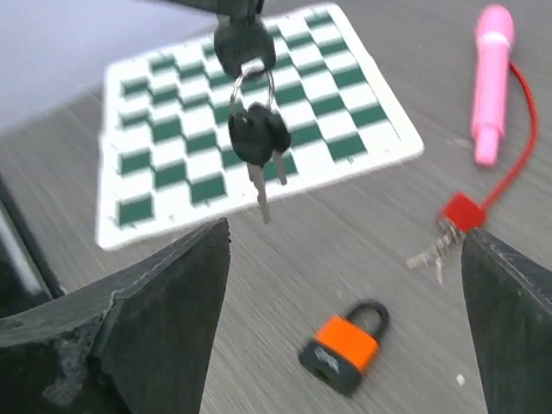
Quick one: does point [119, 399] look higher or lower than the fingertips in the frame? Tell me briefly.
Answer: In the frame, point [119, 399] appears lower than the fingertips.
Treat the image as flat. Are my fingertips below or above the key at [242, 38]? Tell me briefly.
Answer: The fingertips appear below the key at [242, 38] in the image.
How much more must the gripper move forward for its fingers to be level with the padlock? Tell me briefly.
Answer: 1.9 inches forward.
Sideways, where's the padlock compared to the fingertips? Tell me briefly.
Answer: That's 0.2 inches left.
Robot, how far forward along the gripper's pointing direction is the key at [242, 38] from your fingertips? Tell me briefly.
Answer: 3.1 inches more.
